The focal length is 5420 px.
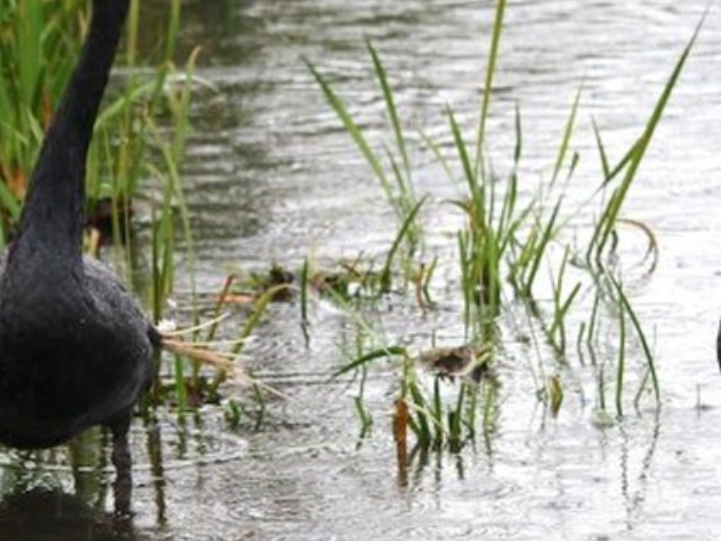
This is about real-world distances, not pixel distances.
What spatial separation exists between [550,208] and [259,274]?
1.78 metres

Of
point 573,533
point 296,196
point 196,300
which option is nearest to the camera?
point 573,533

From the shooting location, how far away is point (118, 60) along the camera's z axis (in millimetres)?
20670

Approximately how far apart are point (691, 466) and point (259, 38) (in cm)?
969

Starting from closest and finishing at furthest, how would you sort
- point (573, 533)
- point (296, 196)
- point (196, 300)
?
point (573, 533) → point (196, 300) → point (296, 196)

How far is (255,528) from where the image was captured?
11.9m

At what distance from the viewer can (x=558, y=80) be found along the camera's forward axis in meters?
20.3

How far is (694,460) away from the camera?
12609mm

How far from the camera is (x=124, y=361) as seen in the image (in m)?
11.9

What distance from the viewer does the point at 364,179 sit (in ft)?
58.6

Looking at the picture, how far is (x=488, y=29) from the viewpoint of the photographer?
22142 mm

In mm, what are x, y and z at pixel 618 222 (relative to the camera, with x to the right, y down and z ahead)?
(754, -142, 15870)

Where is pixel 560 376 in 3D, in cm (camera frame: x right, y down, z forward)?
(51, 27, 1376)

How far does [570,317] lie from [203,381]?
139 cm

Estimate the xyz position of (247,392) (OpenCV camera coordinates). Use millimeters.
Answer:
(-287, 309, 13768)

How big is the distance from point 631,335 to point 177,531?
273cm

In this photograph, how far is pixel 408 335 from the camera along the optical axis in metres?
14.4

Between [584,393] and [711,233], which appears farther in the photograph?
[711,233]

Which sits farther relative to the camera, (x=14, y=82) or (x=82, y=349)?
(x=14, y=82)

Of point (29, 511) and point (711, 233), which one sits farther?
point (711, 233)

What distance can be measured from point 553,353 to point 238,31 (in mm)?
8343

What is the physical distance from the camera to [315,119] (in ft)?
64.1

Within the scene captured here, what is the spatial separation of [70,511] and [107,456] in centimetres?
84
